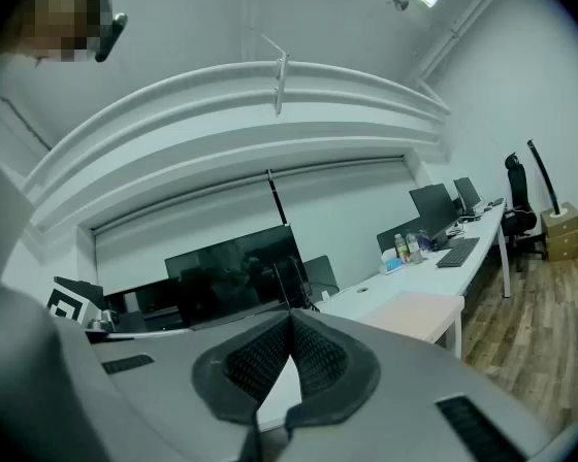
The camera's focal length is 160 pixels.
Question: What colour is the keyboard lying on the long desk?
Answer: Black

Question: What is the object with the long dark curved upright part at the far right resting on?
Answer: It is resting on top of the stacked brown boxes.

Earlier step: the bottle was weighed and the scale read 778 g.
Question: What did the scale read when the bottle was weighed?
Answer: 778 g

Question: I'm checking: point (285, 199) further than 300cm from the camera? Answer yes or no.
Answer: No.

Question: How far does the spot seen at (423, 306) lie from the point of view of this shot?
Answer: About 33.8cm.

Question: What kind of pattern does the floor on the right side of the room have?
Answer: Wood grain planks

Question: 200cm — is point (156, 243) closer than that to the camera? Answer yes or no.
Answer: Yes.

